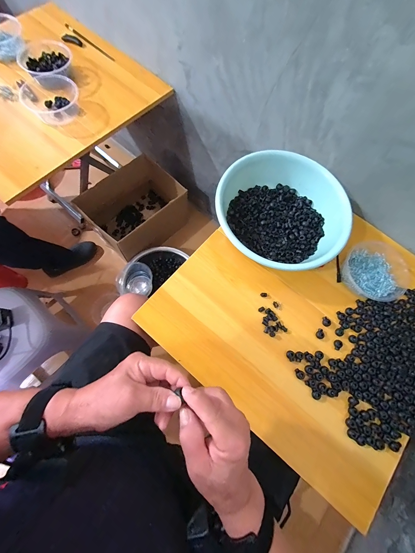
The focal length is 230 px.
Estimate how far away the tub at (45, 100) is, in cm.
64.6
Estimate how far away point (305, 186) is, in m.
0.49
